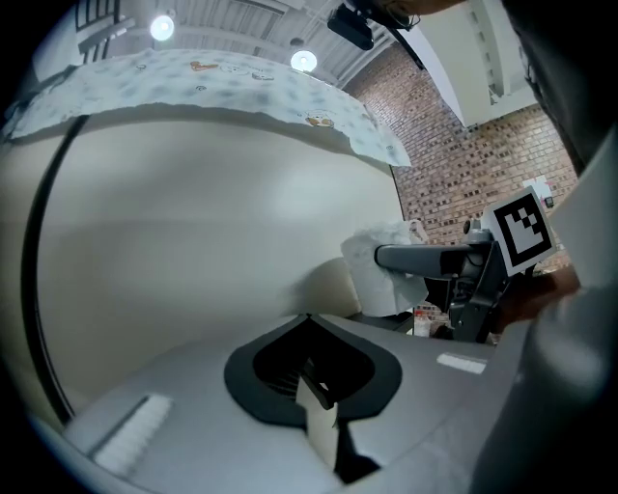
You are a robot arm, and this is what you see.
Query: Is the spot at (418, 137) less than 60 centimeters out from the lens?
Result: No.
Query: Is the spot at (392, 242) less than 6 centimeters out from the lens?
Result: No.
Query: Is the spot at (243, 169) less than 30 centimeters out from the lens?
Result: Yes.
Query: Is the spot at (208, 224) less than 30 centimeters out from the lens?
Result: Yes.
